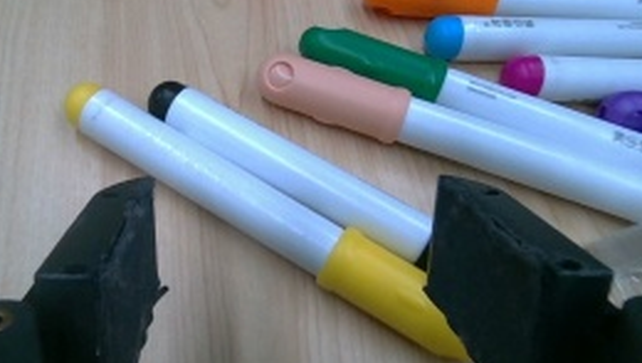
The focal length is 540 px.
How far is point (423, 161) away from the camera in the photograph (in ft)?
0.576

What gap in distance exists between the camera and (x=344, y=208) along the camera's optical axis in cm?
14.7

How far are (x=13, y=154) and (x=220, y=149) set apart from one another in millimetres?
63

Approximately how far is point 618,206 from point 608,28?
6.8 cm

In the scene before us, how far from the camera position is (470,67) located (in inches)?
7.75

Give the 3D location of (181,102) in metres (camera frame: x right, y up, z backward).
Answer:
(-0.041, 0.023, -0.153)

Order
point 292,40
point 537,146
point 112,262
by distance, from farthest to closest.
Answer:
point 292,40, point 537,146, point 112,262

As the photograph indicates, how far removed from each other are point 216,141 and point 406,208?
0.182 ft

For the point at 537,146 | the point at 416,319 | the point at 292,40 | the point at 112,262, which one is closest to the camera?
the point at 112,262

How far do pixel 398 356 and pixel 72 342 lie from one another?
0.098 meters

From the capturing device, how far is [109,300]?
6.7 cm

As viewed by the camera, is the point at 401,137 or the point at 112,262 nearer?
the point at 112,262

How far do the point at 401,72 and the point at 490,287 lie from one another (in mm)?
102

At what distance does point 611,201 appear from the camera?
169mm

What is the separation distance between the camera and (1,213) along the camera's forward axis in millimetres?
141

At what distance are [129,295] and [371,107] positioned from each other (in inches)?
4.17

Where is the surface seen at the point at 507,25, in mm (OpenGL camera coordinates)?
(62, 53, -191)

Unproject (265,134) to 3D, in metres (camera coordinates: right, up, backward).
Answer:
(-0.016, 0.013, -0.153)

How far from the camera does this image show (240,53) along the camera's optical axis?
0.605 feet

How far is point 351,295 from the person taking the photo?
13.9 cm

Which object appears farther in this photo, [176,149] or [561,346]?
[176,149]

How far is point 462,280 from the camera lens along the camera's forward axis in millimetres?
92

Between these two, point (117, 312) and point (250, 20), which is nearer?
point (117, 312)
